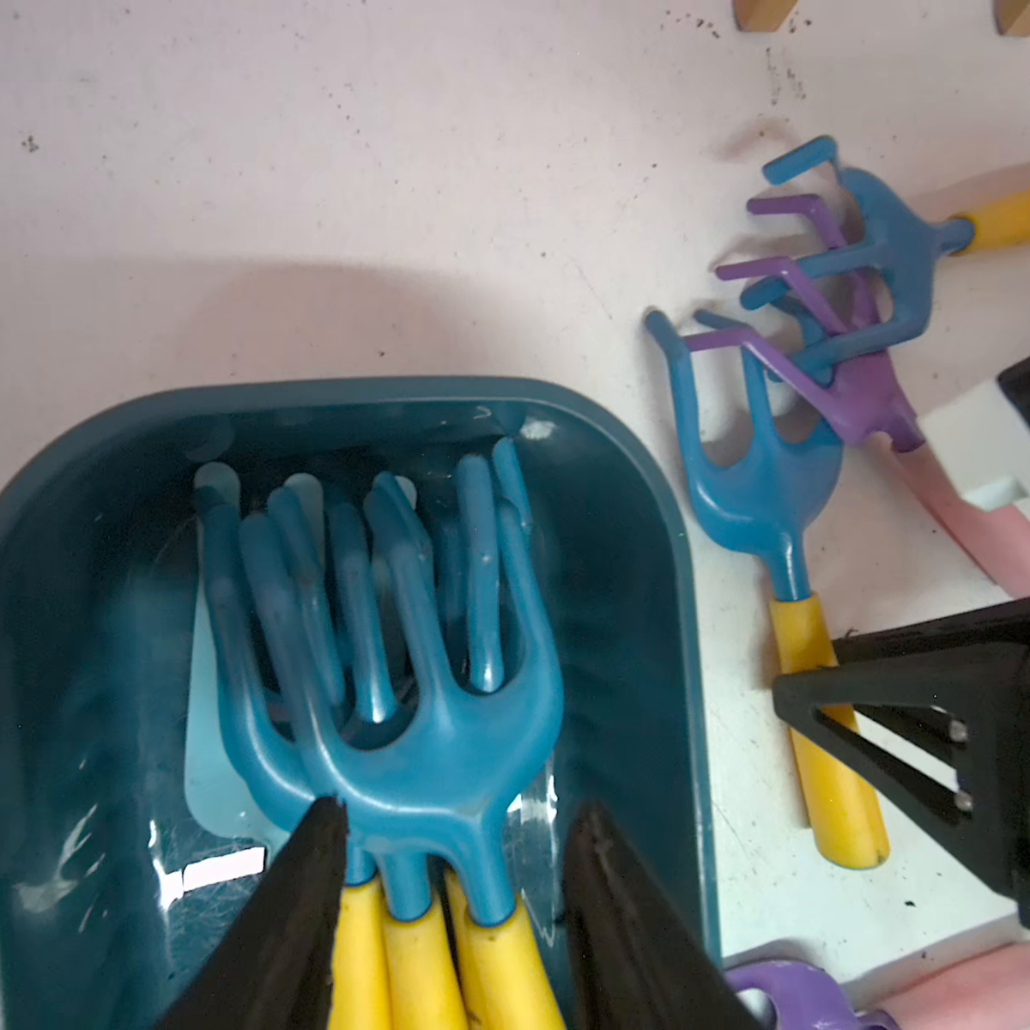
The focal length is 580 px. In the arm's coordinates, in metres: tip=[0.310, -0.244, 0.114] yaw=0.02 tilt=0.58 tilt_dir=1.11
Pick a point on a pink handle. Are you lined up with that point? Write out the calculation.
Pink handle: at (1002, 542)
Spot straight below the gripper: (385, 718)
Gap right in the image ≈ 0.277 m
Gap up in the image ≈ 0.041 m
Image right, in the arm's axes = (cos(yaw), sin(yaw)) = (cos(0.02), sin(0.02)) = (1.000, 0.020)
Image up, in the arm's axes = (-sin(yaw), cos(yaw)) = (-0.020, 1.000)
Move = gap right × image right + gap up × image up = 0.277 × (1.000, 0.020) + 0.041 × (-0.020, 1.000) = (0.276, 0.047) m
Goal = tip + move = (0.310, -0.244) + (0.276, 0.047) = (0.586, -0.197) m
Distance to move = √(0.276² + 0.047²) = 0.280 m
Lined up (within 0.02 m)? 0.280 ≥ 0.02, so no
